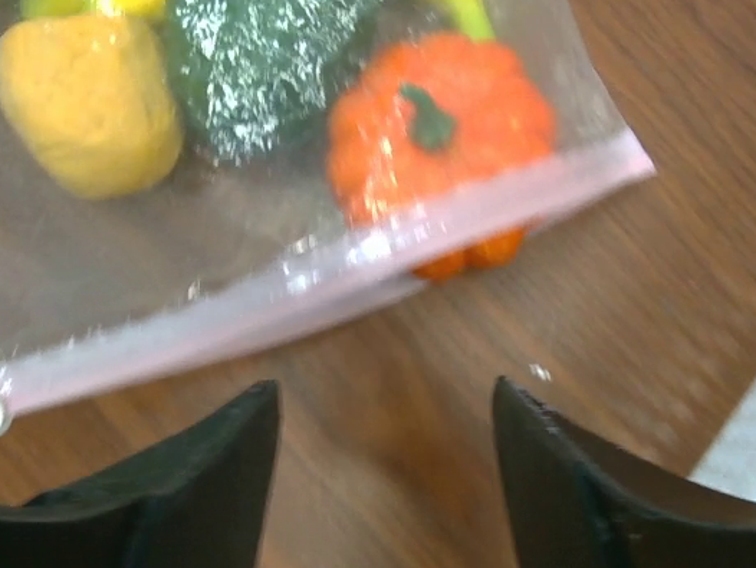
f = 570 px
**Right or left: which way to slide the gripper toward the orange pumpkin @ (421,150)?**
right

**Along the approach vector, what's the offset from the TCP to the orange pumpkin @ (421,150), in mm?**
65

